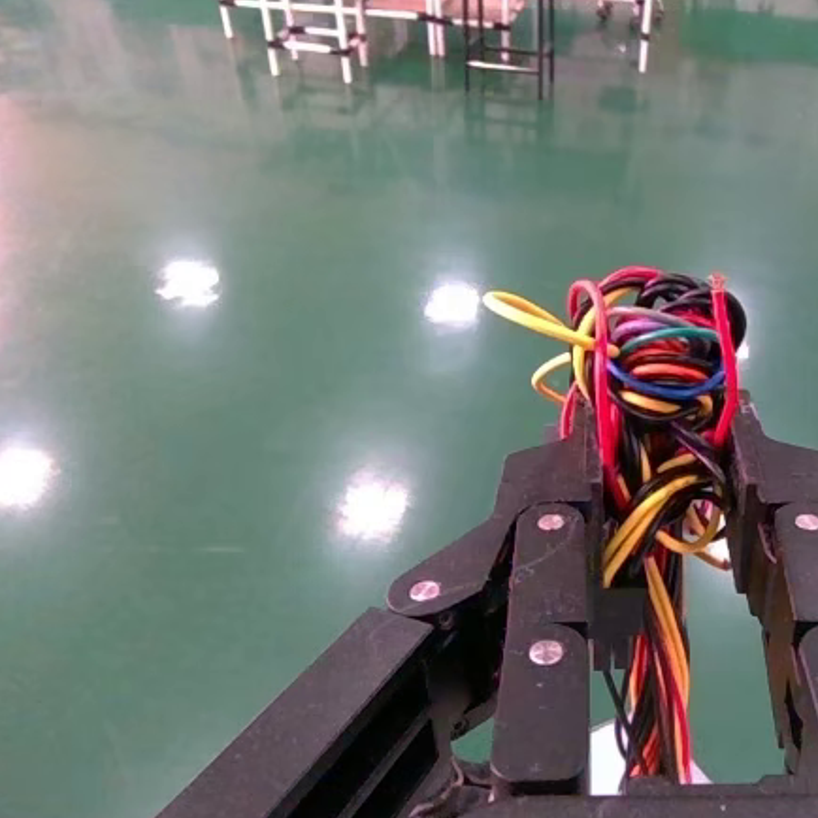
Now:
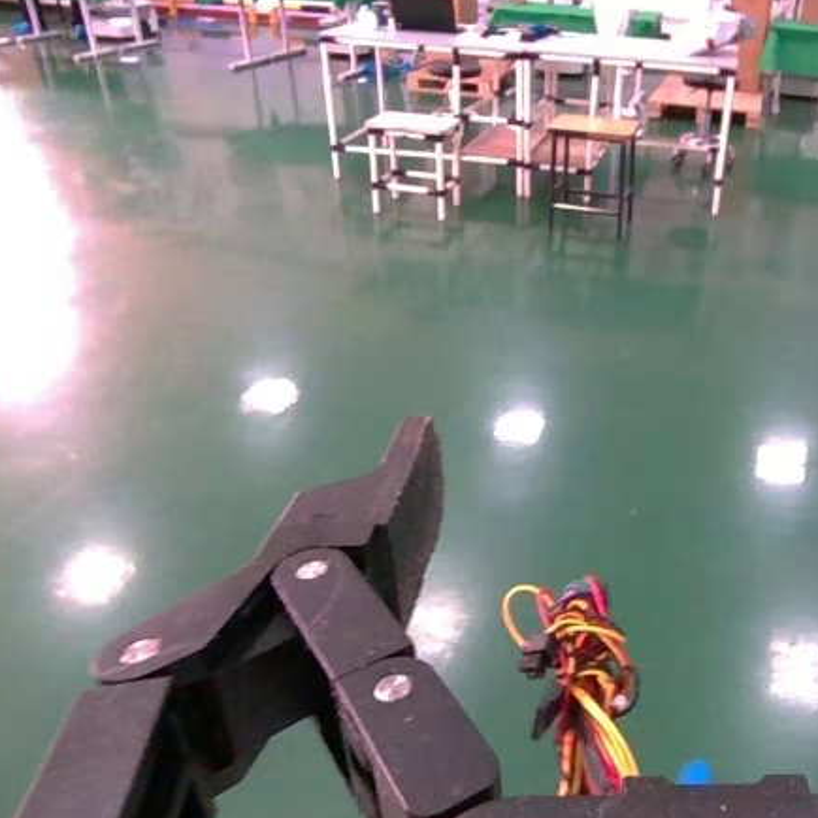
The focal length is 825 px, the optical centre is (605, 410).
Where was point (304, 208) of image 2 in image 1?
[199, 71]
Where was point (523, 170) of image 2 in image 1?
[434, 26]
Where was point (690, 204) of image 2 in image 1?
[618, 62]
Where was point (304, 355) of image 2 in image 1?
[209, 234]
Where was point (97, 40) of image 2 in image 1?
out of view
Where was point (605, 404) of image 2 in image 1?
[531, 276]
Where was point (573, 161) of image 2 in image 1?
[489, 14]
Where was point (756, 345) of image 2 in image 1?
[687, 211]
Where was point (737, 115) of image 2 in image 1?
out of view
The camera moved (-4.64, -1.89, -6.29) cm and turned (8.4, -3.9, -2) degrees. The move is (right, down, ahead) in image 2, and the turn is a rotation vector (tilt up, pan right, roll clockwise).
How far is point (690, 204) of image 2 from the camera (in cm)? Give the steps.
In image 1: (618, 62)
Lens distortion: small
Without the rotation = (618, 62) rotated by (-8.4, 3.9, 2) degrees = (682, 198)
Shift in x = 682 - 690 = -8 px, too small to triangulate
Estimated depth ≈ 418.6 cm
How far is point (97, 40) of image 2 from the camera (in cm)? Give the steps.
In image 1: out of view, so can't triangulate
Estimated depth ≈ 644.1 cm
